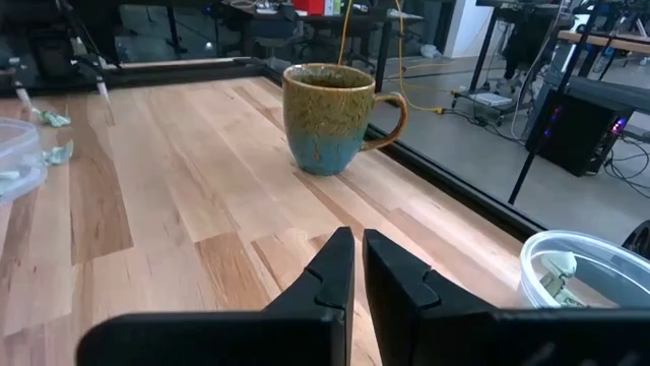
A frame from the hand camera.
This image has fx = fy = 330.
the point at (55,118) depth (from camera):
18 in
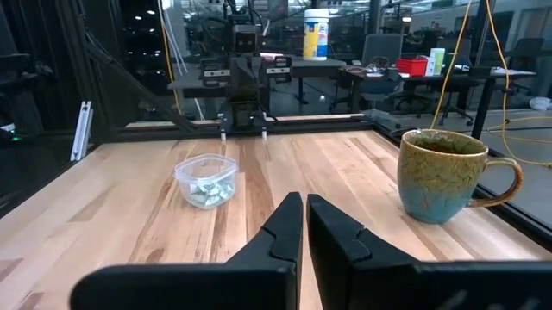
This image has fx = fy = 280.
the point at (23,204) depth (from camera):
17 in
